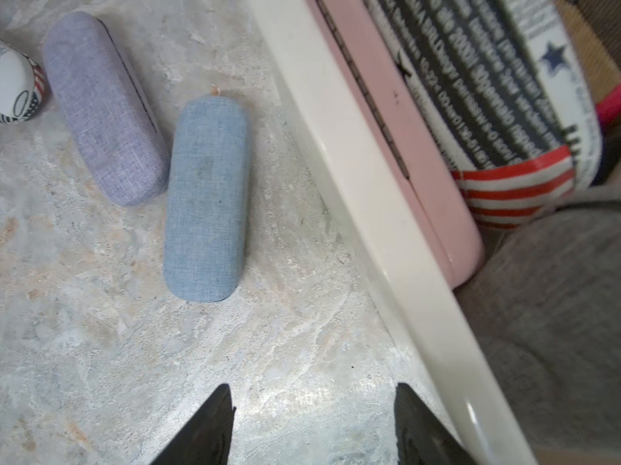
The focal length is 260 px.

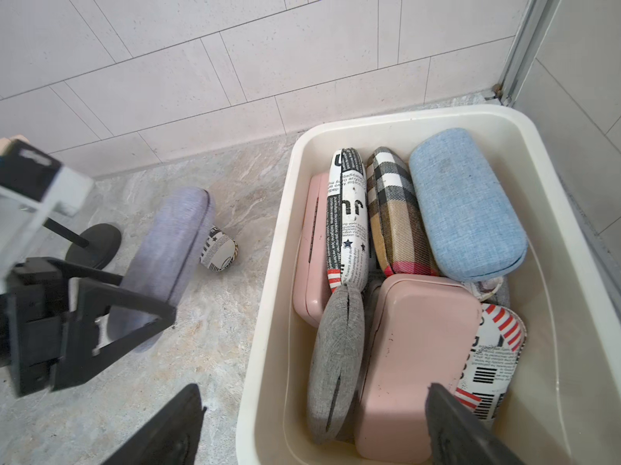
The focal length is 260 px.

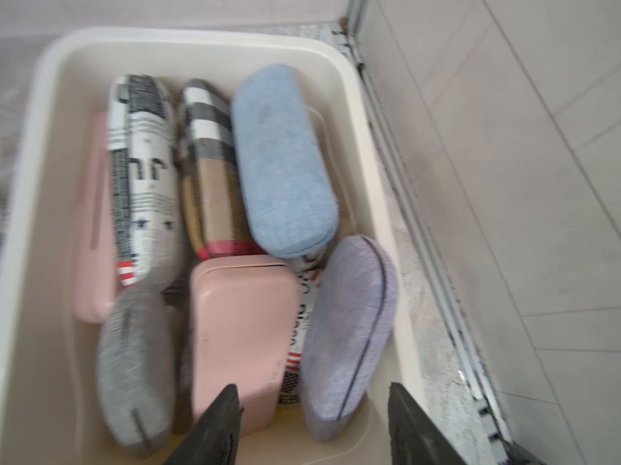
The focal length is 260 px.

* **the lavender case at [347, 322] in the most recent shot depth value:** 15.9 cm
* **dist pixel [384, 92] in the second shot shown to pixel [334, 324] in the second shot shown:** 52.3 cm
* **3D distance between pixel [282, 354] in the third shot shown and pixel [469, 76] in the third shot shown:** 35.9 cm
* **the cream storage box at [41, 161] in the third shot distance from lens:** 17.0 cm
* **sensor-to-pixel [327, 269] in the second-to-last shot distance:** 23.5 cm
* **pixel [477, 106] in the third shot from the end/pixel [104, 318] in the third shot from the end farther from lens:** pixel [104, 318] in the third shot from the end
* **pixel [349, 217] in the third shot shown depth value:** 22.5 cm
